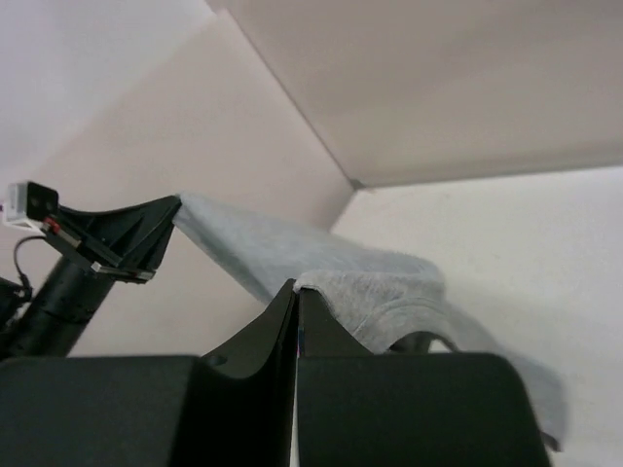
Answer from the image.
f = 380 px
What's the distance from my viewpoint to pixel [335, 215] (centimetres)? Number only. 106.8
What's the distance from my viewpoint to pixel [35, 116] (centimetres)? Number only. 67.1
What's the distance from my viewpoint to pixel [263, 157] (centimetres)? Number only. 97.0
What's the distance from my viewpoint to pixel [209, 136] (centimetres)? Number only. 87.9
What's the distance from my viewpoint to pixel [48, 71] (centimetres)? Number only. 68.0
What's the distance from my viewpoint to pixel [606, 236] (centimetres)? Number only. 54.0
